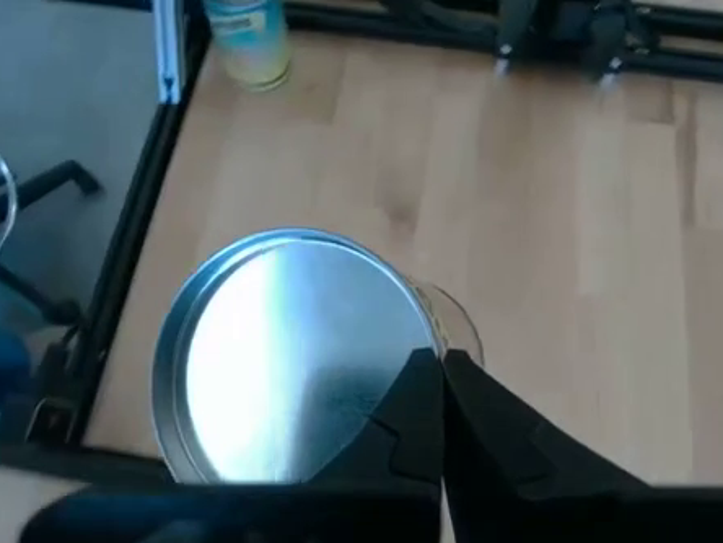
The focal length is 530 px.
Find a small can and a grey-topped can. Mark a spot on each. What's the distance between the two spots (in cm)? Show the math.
Small can: pixel (261, 26), depth ≈ 46.4 cm
Grey-topped can: pixel (298, 323), depth ≈ 12.3 cm
Gap across the image ≈ 25.6 cm
Depth gap = 46.4 - 12.3 = 34.1 cm
Straight-line distance = √(gap across the image² + depth gap²) = √(25.6² + 34.1²) = 42.6 cm
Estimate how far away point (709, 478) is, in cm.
40.5
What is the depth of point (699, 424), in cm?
41.8
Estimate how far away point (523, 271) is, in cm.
46.1
